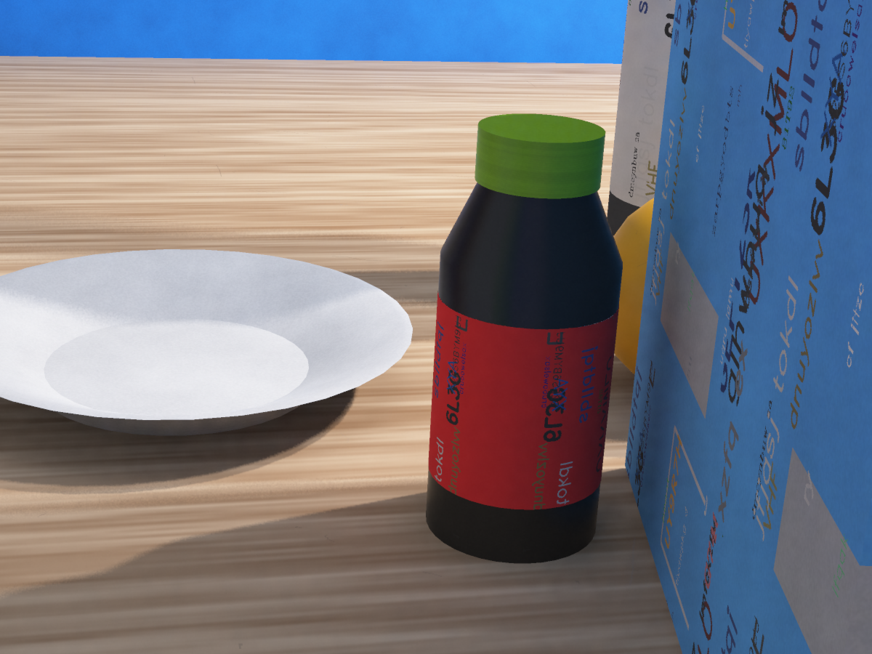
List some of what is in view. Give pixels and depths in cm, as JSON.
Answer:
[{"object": "bottle", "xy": [525, 346], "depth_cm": 33.1}]

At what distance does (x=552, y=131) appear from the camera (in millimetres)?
332

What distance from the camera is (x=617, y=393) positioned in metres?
0.455

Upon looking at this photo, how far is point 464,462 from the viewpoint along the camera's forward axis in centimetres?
34.7

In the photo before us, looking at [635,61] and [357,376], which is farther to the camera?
[635,61]

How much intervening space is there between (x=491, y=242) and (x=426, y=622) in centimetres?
8.8

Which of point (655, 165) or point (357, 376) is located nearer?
point (357, 376)

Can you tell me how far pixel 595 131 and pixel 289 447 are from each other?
0.133 metres

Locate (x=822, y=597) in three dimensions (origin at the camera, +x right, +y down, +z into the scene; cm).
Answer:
(5.9, 4.1, 21.8)

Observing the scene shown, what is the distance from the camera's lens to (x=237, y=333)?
476mm

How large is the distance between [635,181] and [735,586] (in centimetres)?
26.1

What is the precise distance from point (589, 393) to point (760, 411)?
8.5cm

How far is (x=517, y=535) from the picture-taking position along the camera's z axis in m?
0.349

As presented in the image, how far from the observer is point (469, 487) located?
348 millimetres

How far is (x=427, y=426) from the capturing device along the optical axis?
42.4 centimetres

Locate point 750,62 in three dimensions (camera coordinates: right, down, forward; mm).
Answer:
(61, -52, 279)

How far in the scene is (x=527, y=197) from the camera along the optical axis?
1.074 feet

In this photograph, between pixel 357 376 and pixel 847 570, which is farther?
pixel 357 376
